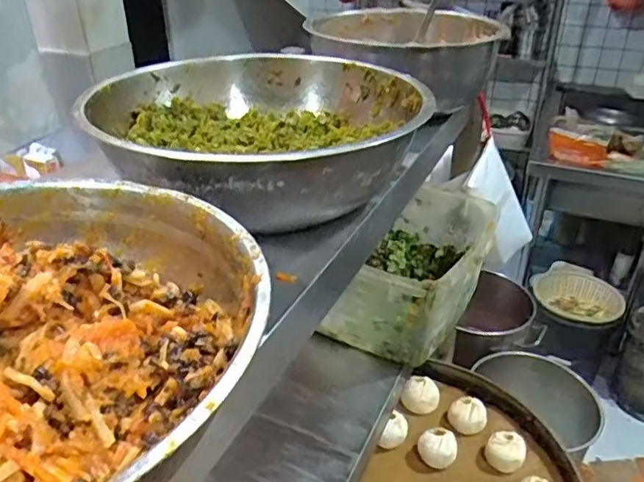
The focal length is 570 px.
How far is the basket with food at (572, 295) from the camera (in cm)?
181.8
